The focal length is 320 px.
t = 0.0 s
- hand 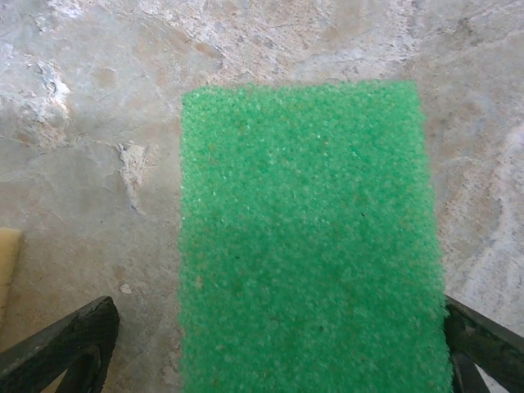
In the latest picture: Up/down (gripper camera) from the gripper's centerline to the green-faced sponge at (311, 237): Up.
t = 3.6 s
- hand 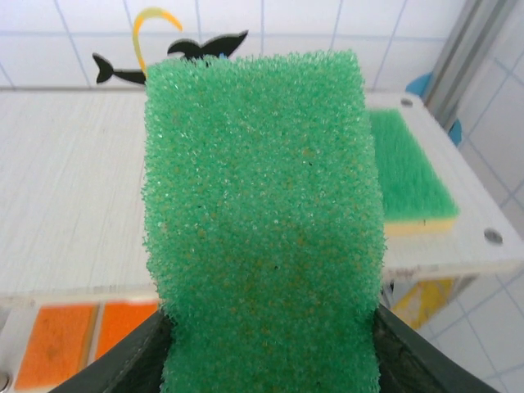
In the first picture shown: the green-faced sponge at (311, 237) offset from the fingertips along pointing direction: 0.6 cm.
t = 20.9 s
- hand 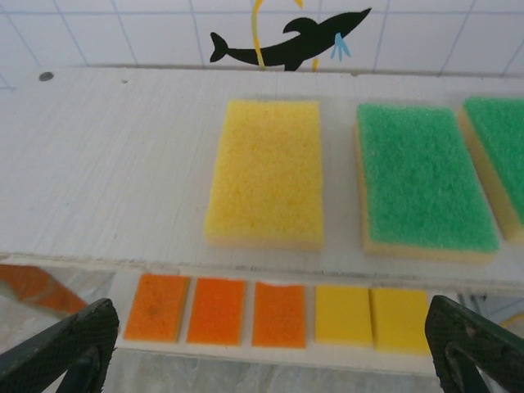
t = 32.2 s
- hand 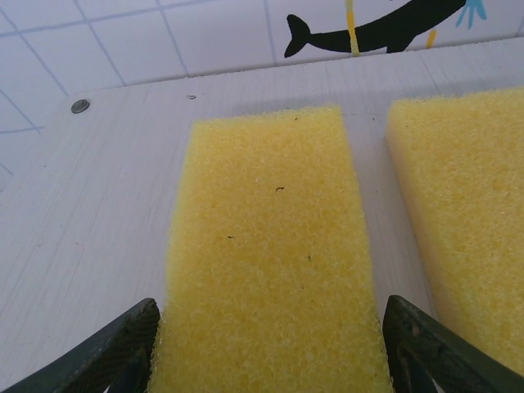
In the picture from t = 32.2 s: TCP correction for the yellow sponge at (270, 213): 0.1 cm to the left, 2.0 cm up.
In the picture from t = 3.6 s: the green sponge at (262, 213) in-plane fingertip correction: 0.3 cm to the left, 3.1 cm up.
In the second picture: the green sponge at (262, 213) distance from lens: 8.6 cm.
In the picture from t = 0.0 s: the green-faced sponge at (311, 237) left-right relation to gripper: Right.
